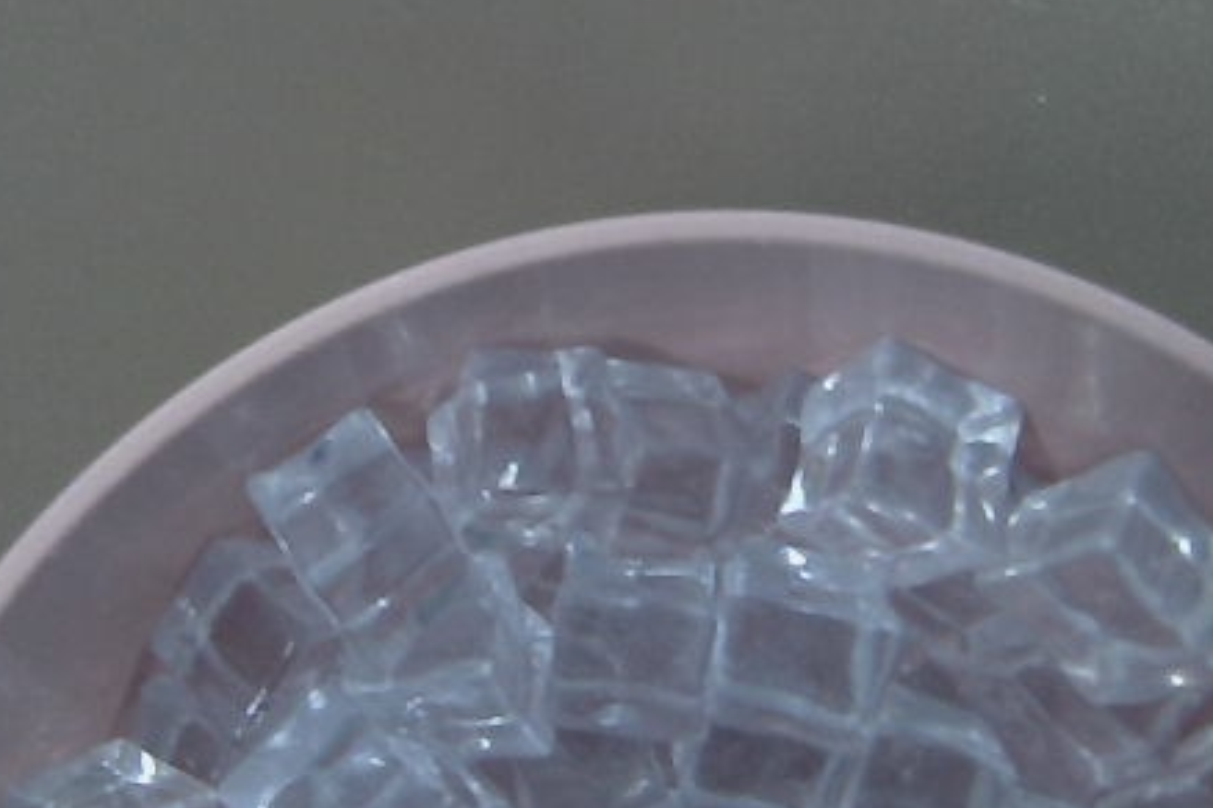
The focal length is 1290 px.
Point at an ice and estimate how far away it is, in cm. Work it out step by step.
Position in the image: (1125, 585)
Edge pixels: (1058, 660), (1201, 517)
Size in the image = √((1201 - 1058)² + (660 - 517)²) = 202 px
True size ≈ 2.6 cm
Depth = focal length · true size / size in the image = 1290 · 2.6 / 202 = 16.6 cm
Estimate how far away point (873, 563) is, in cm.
17.5
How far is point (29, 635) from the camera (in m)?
0.146
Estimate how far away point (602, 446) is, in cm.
17.3
